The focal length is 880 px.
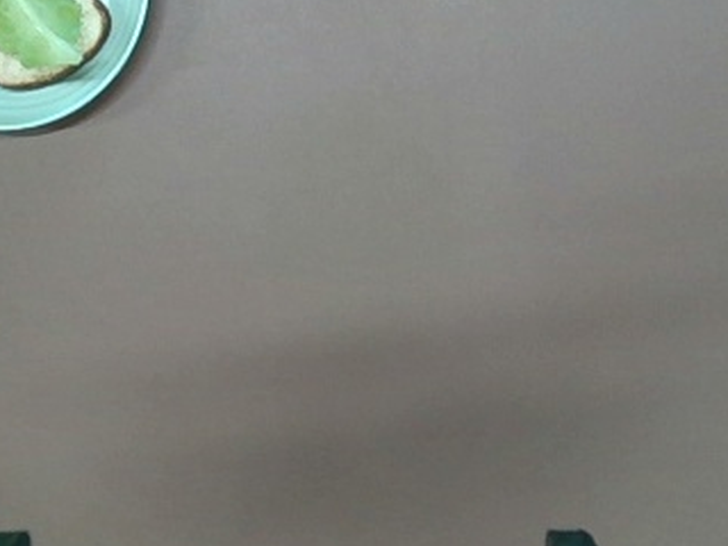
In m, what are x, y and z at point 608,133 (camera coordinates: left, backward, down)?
(-0.165, -0.593, -0.095)

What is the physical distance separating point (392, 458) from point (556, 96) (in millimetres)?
274

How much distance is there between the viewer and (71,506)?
63.4 centimetres

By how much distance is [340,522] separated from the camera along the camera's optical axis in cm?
63.5

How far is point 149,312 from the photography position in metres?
0.61

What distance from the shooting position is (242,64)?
58.5 centimetres

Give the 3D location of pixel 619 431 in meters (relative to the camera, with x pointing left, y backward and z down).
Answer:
(-0.178, -0.625, 0.109)

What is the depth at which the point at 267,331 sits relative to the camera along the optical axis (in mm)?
614

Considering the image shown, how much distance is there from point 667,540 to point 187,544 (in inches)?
13.39

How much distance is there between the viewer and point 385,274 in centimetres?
60.7

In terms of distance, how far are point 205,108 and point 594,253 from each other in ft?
0.93

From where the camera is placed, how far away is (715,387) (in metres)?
0.62

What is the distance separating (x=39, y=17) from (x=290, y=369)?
0.28 meters

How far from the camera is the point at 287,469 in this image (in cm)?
62.9

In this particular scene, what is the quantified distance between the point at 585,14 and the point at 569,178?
0.360 ft

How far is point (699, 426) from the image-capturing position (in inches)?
24.56

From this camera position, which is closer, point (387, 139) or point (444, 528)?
point (387, 139)

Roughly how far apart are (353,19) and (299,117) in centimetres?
7.5

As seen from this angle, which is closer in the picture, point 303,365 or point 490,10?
point 490,10

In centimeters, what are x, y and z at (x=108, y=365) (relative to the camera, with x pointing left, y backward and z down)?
(17.9, -61.7, 6.4)
